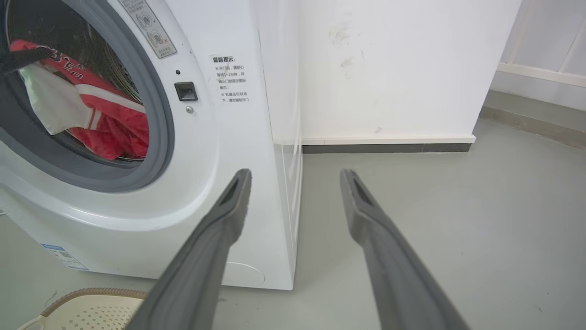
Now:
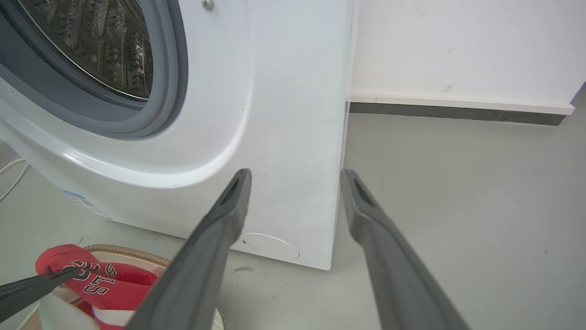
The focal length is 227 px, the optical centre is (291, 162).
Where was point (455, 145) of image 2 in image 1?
[390, 174]
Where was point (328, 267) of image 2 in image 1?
[291, 287]
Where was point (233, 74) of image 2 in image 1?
[206, 145]
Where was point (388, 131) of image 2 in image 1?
[337, 167]
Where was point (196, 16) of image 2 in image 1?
[183, 117]
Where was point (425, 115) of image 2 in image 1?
[366, 152]
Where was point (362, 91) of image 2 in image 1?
[313, 136]
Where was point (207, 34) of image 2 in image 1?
[189, 124]
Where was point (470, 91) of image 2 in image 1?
[396, 131]
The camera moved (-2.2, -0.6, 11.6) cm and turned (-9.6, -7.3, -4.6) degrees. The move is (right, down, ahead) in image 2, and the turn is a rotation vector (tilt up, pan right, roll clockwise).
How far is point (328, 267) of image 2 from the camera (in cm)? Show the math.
Match in image 1: (291, 287)
Lens distortion: small
Without the rotation = (291, 287) rotated by (9.6, 7.3, 4.6) degrees = (311, 242)
Shift in y = 242 - 267 = -25 px
Pixels from centre = 242 - 162 = 80 px
Depth = (focal length * move down - pixels from centre * move ahead) / shift = (227 * (-0.6) - 80 * 11.6) / (-25) = (-136.2 - 928) / (-25) = -1064.2 / (-25) = 42.6 cm
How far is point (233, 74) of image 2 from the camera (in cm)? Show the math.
Match in image 1: (206, 145)
Lens distortion: small
Without the rotation = (206, 145) rotated by (9.6, 7.3, 4.6) degrees = (239, 102)
Shift in y = 102 - 74 = 28 px
Pixels from centre = 102 - 162 = -60 px
Depth = (focal length * move down - pixels from centre * move ahead) / shift = (227 * (-0.6) - (-60) * 11.6) / 28 = (-136.2 - (-696)) / 28 = 559.8 / 28 = 20.0 cm
